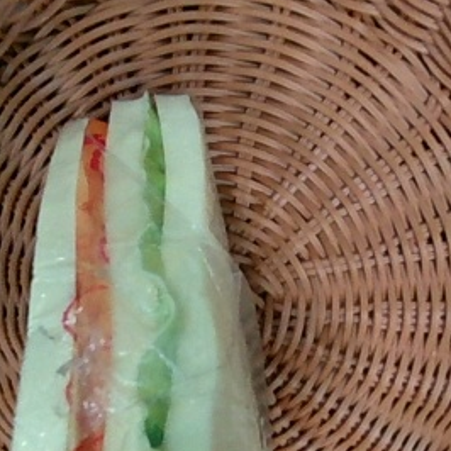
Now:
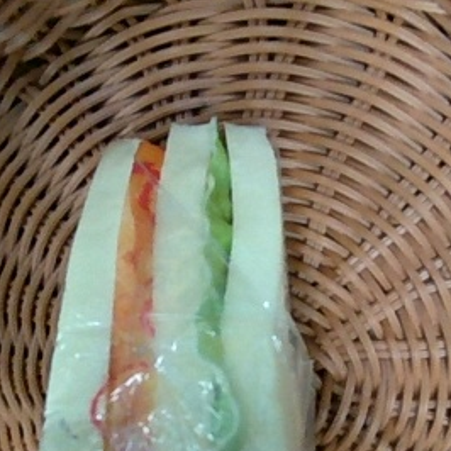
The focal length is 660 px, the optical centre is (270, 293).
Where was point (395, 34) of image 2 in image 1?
[288, 7]
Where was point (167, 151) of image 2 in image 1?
[110, 123]
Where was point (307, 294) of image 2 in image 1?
[243, 229]
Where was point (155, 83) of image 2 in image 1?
[97, 70]
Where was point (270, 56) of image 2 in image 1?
[188, 36]
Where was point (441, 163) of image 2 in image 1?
[338, 108]
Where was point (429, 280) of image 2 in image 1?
[340, 205]
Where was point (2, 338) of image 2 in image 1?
out of view
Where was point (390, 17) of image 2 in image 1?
out of view
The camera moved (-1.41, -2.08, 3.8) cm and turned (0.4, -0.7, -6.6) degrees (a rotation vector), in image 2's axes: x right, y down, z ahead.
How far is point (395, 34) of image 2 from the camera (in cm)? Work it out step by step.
Match in image 1: (288, 7)
Lens distortion: small
Corrected for the turn = (288, 7) rotated by (-0.4, 0.7, 6.6) degrees = (328, 17)
Shift in x = 328 - 395 = -67 px
Pixels from centre = 328 - 270 = 58 px
Depth = (focal length * move right - pixels from centre * move ahead) / shift = (660 * (-1.41) - 58 * 3.8) / (-67) = (-930.6 - 220.4) / (-67) = -1151 / (-67) = 17.2 cm
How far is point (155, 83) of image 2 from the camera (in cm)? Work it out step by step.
Match in image 1: (97, 70)
Lens distortion: small
Corrected for the turn = (97, 70) rotated by (-0.4, 0.7, 6.6) degrees = (132, 58)
Shift in y = 58 - 83 = -25 px
Pixels from centre = 58 - 293 = -235 px
Depth = (focal length * move down - pixels from centre * move ahead) / shift = (660 * (-2.08) - (-235) * 3.8) / (-25) = (-1372.8 - (-893)) / (-25) = -479.8 / (-25) = 19.2 cm
